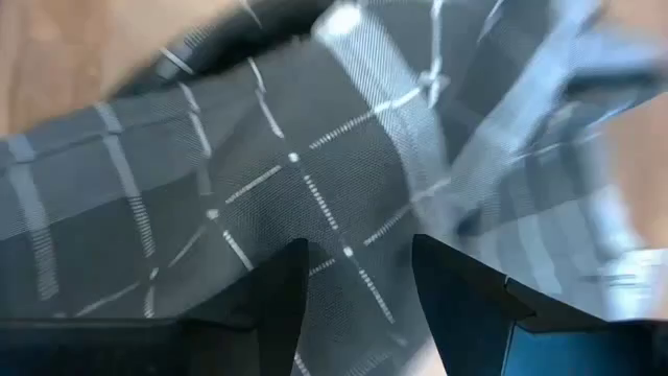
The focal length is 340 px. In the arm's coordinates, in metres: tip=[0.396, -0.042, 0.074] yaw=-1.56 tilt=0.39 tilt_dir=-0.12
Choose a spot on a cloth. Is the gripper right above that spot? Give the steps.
Cloth: at (312, 179)
Going straight down, the gripper lands at: (365, 248)
Offset right in the picture ≈ -0.018 m
Offset up in the picture ≈ 0.023 m
Picture right, in the arm's axes = (cos(yaw), sin(yaw)) = (cos(-1.56), sin(-1.56)) = (0.011, -1.000)
Picture up, in the arm's axes = (-sin(yaw), cos(yaw)) = (1.000, 0.011)
Move = offset right * picture right + offset up * picture up = -0.018 * (0.011, -1.000) + 0.023 * (1.000, 0.011) = (0.023, 0.018) m
Goal = tip + move = (0.396, -0.042) + (0.023, 0.018) = (0.419, -0.024) m
Length of the move = sqrt(0.023^2 + 0.018^2) = 0.029 m
Lined up (within 0.02 m)? 0.029 >= 0.02, so no
